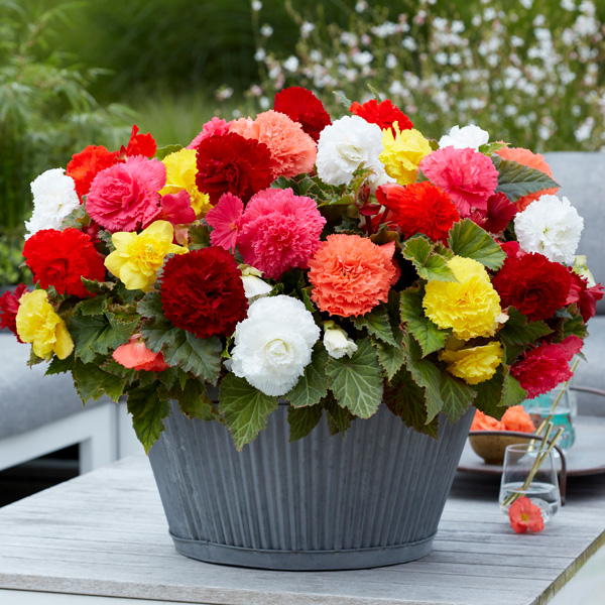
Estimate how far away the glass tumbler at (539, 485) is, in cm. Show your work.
Opposite edges: (509, 445), (546, 523)
True span ≈ 9.2 cm
Span in the image = √((546 - 509)² + (523 - 445)²) = 86 px
Focal length ≈ 2440 px
Distance = focal length × true span / span in the image = 2440 × 9.2 / 86 = 261.0 cm
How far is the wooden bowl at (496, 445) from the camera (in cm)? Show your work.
Opposite edges: (469, 440), (530, 440)
True span ≈ 7.1 cm
Span in the image = 530 - 469 = 61 px
Distance = focal length × true span / span in the image = 2440 × 7.1 / 61 = 284.0 cm
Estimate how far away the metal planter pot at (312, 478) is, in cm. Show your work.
Opposite edges: (148, 461), (457, 467)
True span ≈ 29.7 cm
Span in the image = √((457 - 148)² + (467 - 461)²) = 309 px
Distance = focal length × true span / span in the image = 2440 × 29.7 / 309 = 234.5 cm
